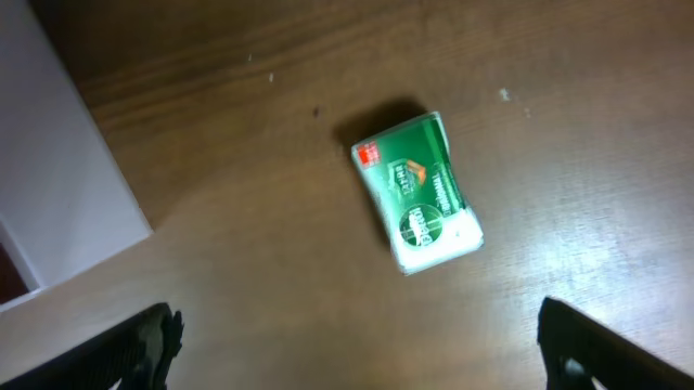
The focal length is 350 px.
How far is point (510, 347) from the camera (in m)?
0.262
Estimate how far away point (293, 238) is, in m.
0.255
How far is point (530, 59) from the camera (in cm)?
21.8
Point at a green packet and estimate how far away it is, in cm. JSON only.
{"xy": [401, 158], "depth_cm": 20.8}
